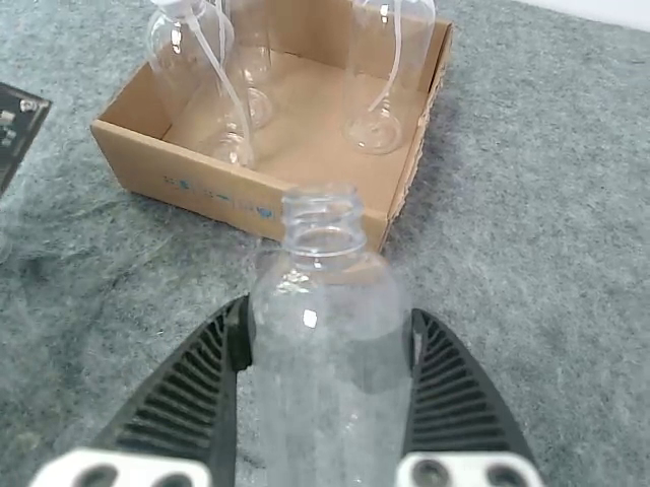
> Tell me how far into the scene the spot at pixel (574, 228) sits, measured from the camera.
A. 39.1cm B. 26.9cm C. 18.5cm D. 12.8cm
B
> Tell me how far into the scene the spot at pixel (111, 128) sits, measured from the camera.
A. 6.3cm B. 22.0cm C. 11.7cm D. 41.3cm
B
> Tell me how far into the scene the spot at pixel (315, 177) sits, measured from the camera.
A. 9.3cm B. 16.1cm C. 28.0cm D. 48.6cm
C
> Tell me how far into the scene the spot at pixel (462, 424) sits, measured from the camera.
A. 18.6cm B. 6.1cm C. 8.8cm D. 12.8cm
C
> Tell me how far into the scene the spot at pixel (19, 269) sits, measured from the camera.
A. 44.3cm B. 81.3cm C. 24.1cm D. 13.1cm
C
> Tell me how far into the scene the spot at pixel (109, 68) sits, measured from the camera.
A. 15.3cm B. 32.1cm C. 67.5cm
B
